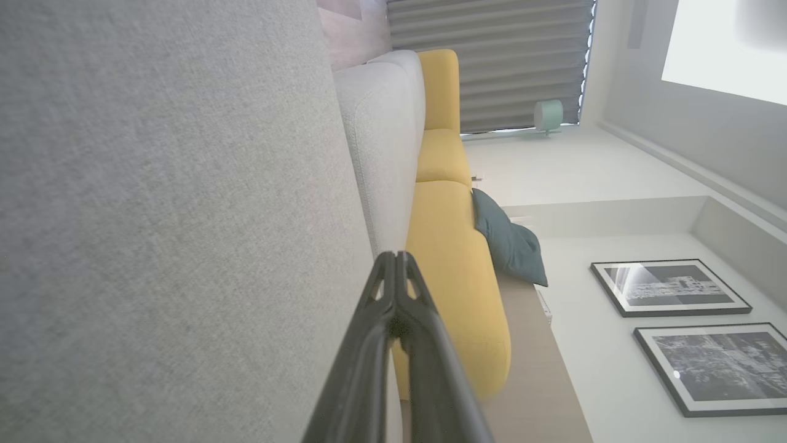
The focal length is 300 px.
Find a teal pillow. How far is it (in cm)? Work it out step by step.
Position in the image: (514, 248)
Endpoints: (486, 194), (530, 282)
Apparent size = √((530 - 486)² + (282 - 194)²) = 98 px
Physical size ≈ 46.2 cm
Distance from the camera = focal length · physical size / apparent size = 300 · 46.2 / 98 = 141.4 cm
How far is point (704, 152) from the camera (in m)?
2.083
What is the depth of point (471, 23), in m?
3.037
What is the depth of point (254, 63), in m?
0.201
